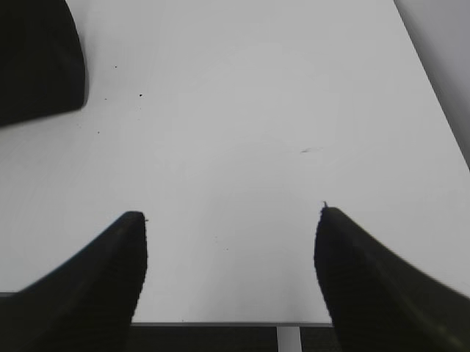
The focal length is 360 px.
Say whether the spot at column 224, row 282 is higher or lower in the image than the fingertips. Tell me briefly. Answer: In the image, the spot at column 224, row 282 appears lower than the fingertips.
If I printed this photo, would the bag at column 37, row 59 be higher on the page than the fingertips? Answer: Yes.
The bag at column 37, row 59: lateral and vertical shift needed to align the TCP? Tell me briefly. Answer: 19.5 centimetres left and 1.5 centimetres up in the gripper's frame.
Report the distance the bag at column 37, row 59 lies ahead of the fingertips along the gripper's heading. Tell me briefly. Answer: Roughly 28.9 centimetres.
